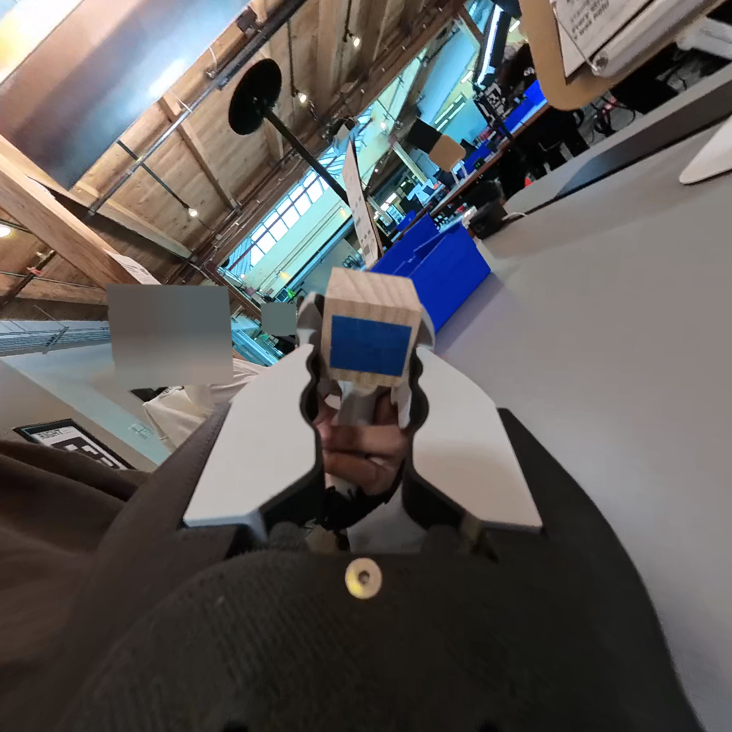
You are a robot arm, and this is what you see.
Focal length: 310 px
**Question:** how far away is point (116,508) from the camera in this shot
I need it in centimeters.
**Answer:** 26.5 centimeters

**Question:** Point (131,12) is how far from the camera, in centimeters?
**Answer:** 181.8 centimeters

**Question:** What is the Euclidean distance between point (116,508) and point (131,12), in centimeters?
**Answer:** 294.9 centimeters

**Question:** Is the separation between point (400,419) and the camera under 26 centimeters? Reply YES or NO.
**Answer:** YES

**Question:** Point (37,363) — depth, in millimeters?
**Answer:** 3427 millimeters

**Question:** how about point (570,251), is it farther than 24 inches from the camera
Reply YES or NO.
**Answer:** NO

